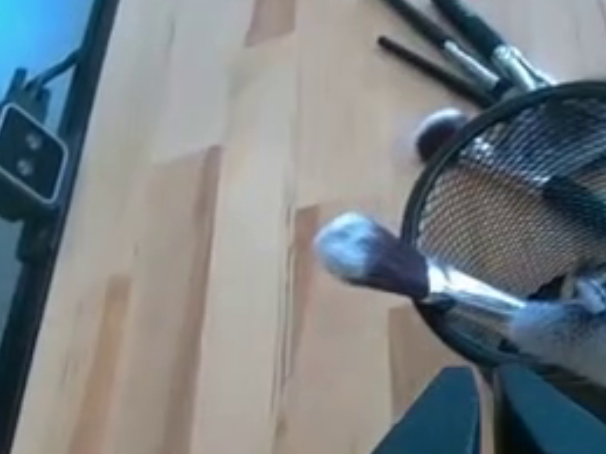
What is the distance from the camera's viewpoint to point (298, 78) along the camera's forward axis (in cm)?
41.7

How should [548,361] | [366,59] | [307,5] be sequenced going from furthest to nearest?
[307,5], [366,59], [548,361]

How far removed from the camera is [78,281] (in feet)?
1.33

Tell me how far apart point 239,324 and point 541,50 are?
0.626 ft

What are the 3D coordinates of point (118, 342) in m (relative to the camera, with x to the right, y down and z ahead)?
(-0.085, 0.055, 0.370)

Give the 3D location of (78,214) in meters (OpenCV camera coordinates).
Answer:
(-0.120, -0.006, 0.435)

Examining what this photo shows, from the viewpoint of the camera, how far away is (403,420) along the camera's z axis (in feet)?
0.27

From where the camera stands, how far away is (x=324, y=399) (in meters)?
0.30

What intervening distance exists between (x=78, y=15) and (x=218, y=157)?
0.21 meters

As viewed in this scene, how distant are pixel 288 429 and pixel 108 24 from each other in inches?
13.14

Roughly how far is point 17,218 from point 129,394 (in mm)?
132

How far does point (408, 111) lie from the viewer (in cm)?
36.9

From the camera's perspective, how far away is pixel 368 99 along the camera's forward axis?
1.263ft

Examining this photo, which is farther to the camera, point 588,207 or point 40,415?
point 40,415

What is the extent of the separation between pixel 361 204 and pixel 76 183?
183mm

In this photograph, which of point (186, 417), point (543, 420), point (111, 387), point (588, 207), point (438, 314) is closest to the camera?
point (543, 420)

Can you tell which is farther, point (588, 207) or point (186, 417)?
point (186, 417)

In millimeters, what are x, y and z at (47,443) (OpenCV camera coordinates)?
(-112, 97, 354)

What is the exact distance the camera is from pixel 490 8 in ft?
1.26

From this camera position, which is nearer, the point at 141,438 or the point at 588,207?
the point at 588,207

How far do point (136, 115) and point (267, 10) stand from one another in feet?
0.33

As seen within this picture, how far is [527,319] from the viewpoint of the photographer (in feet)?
0.51

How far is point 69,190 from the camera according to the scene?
443 millimetres
